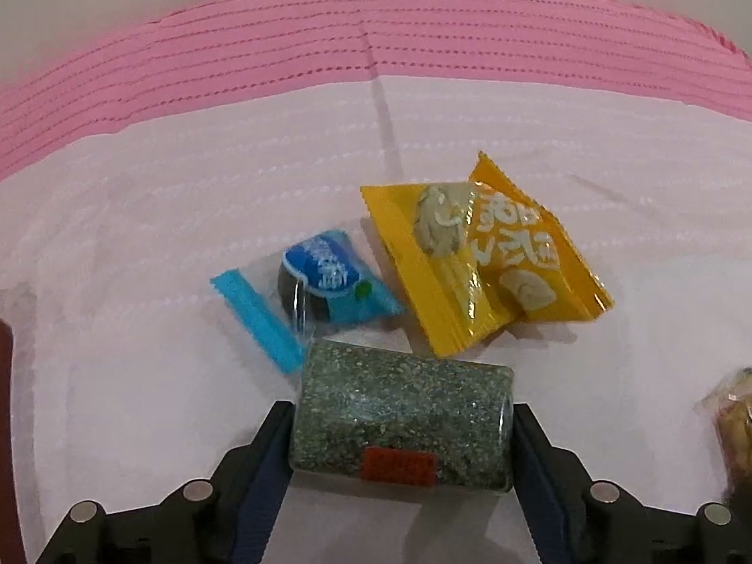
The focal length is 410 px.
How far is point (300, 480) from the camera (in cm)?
11.5
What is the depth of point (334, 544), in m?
0.11
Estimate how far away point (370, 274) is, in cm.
13.3
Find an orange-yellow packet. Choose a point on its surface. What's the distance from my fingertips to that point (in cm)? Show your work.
Where the fingertips would meet: at (398, 409), depth ≈ 13.1 cm
Orange-yellow packet: at (482, 258), depth ≈ 12.4 cm
Forward = object depth − fingertip depth = 12.4 − 13.1 = -0.7 cm
Right of the fingertips ≈ 2.6 cm
Down from the fingertips ≈ -4.8 cm
Distance = √(forward² + right² + down²) = √((-0.7)² + 2.6² + (-4.8)²) = 5.5 cm
